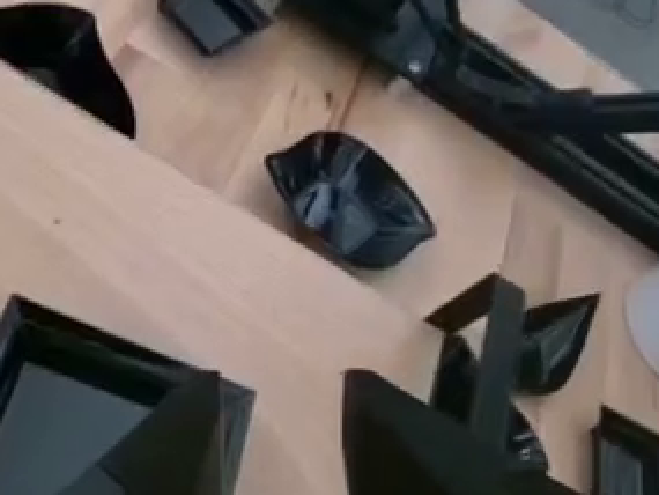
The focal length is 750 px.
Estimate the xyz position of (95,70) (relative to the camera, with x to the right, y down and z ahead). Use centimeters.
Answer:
(-12.1, -9.2, 37.9)

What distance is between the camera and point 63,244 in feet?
0.626

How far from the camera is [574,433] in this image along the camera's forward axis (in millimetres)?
476

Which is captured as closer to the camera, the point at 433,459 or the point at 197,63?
the point at 433,459

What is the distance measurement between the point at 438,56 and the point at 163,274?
0.387m

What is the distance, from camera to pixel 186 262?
0.208 meters

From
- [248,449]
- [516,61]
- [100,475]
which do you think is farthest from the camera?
[516,61]

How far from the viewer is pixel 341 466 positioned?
203 mm

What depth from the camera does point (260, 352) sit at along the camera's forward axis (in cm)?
20.7

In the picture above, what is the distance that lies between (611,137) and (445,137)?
0.513ft

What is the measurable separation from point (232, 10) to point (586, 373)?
1.068ft

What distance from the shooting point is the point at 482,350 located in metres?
0.205

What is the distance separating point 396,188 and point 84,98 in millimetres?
184

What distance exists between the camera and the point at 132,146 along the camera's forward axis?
21.8cm

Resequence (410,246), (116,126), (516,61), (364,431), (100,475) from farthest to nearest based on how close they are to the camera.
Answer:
(516,61), (410,246), (116,126), (364,431), (100,475)

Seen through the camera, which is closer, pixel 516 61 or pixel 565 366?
pixel 565 366

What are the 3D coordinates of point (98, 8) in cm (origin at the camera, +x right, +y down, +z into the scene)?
(-13.8, -14.3, 43.8)

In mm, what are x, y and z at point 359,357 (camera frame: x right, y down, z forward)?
(8, 33, 224)

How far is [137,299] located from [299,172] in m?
0.244

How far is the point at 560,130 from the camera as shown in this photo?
21.97 inches

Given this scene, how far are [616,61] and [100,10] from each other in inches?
99.45

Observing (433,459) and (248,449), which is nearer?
(433,459)

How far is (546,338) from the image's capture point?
47.5 cm
